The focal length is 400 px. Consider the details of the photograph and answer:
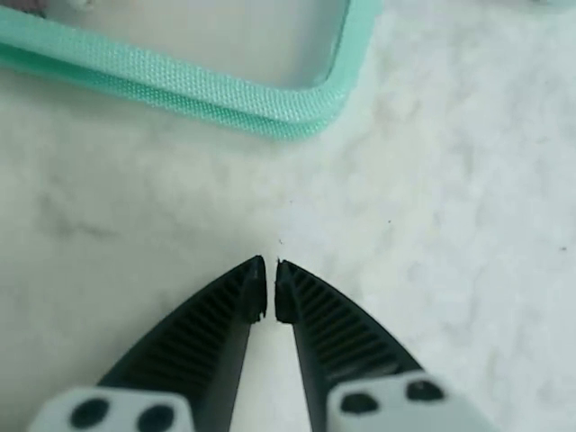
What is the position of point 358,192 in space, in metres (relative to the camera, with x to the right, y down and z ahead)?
(0.026, -0.010, 0.171)

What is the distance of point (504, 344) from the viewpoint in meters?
0.174

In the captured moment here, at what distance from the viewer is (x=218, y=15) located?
0.168 m

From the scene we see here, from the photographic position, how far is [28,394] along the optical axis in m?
0.148

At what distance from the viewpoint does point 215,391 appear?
3.52 inches

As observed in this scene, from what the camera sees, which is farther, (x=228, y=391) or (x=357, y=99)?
(x=357, y=99)

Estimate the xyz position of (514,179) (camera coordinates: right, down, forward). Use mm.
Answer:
(96, -16, 180)

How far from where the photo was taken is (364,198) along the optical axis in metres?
0.171

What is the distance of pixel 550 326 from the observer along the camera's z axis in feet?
0.582

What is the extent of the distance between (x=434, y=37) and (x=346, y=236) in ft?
0.319

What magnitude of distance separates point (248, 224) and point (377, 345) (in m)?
0.083

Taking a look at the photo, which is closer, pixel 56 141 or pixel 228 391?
pixel 228 391

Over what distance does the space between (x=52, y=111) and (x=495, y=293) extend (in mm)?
196

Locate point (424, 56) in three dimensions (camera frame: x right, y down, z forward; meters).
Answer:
(0.056, -0.070, 0.179)

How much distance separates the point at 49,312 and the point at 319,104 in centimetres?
12.8

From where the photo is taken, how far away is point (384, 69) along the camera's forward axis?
177 mm

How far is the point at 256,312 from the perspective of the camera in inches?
4.97

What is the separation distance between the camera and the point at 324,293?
115 millimetres

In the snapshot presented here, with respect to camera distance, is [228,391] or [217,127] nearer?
[228,391]

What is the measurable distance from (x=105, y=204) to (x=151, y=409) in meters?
0.103
